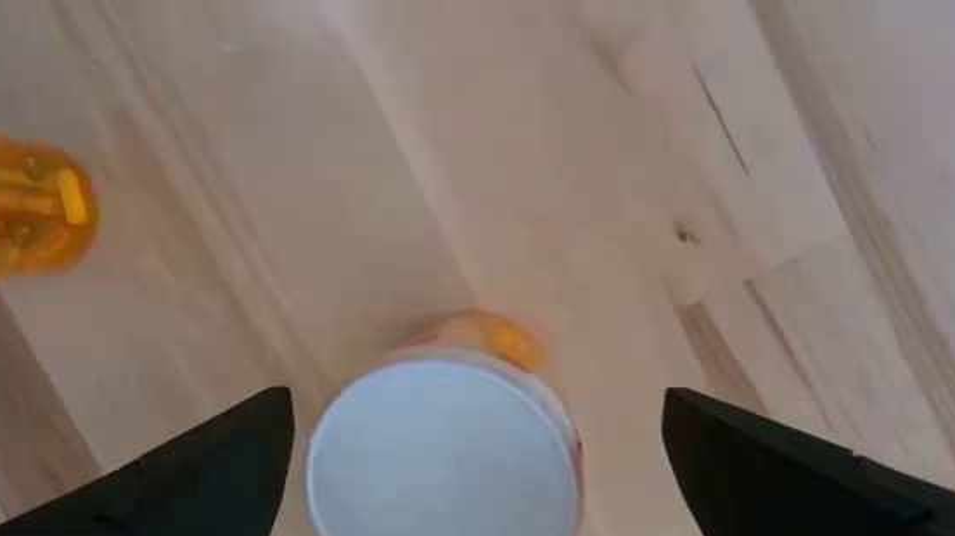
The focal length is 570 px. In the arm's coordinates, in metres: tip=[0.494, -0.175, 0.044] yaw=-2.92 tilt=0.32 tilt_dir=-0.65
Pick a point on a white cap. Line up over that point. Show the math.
White cap: at (445, 495)
Spot straight below the gripper: (487, 408)
Error right in the picture ≈ -0.004 m
Error up in the picture ≈ -0.008 m
Picture right, in the arm's axes = (cos(yaw), sin(yaw)) = (cos(-2.92), sin(-2.92)) = (-0.976, -0.220)
Picture up, in the arm's axes = (-sin(yaw), cos(yaw)) = (0.220, -0.976)
Move = error right × picture right + error up × picture up = -0.004 × (-0.976, -0.220) + (-0.008) × (0.220, -0.976) = (0.002, 0.009) m
Goal = tip + move = (0.494, -0.175) + (0.002, 0.009) = (0.496, -0.166) m
Length of the move = √(0.002² + 0.009²) = 0.009 m
Already lined up (within 0.02 m)? 0.009 < 0.02, so yes
